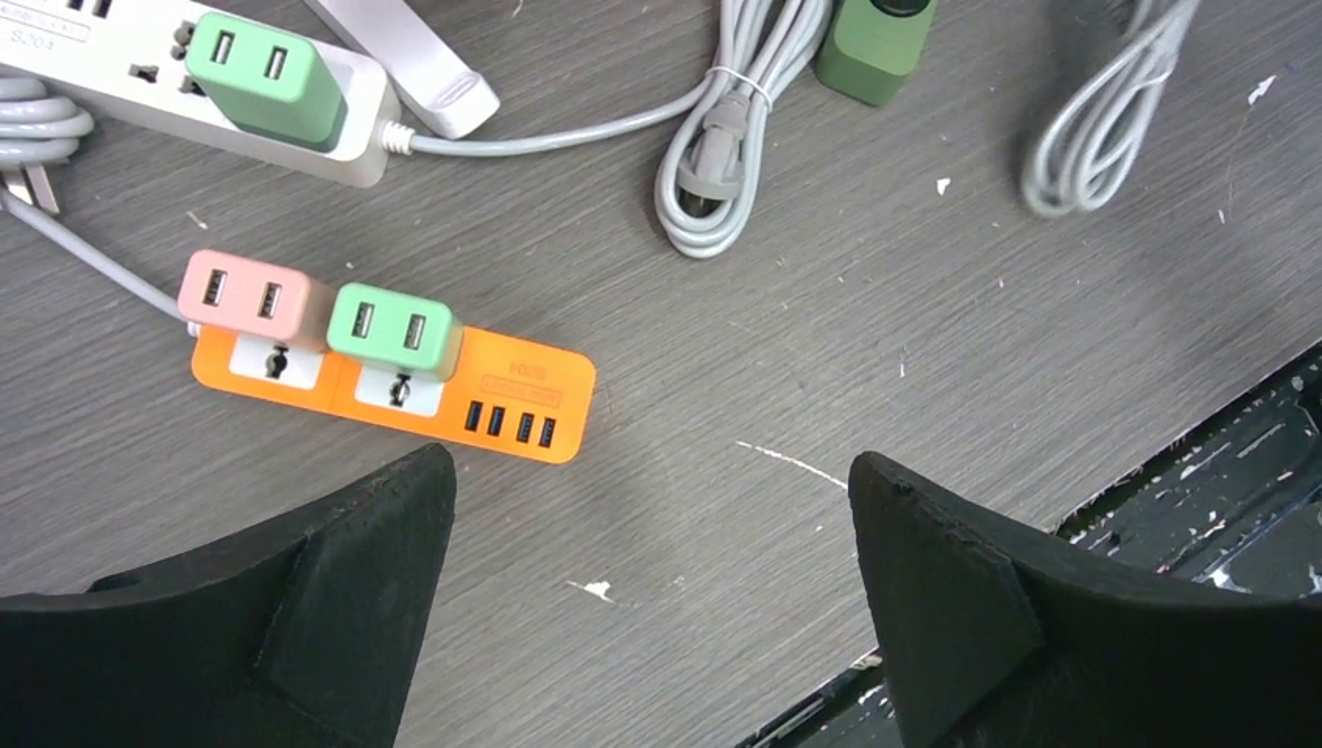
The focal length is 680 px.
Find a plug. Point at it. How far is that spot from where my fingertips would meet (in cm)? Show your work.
Where the fingertips would meet: at (649, 459), depth ≈ 14.9 cm
Plug: at (250, 296), depth ≈ 22.8 cm
Forward = object depth - fingertip depth = 22.8 - 14.9 = 7.9 cm
Right of the fingertips ≈ -13.7 cm
Down from the fingertips ≈ -4.6 cm
Distance = sqrt(forward^2 + right^2 + down^2) = sqrt(7.9^2 + (-13.7)^2 + (-4.6)^2) = 16.5 cm
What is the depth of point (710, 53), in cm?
34.8
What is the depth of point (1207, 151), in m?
0.401
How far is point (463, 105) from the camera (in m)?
0.294
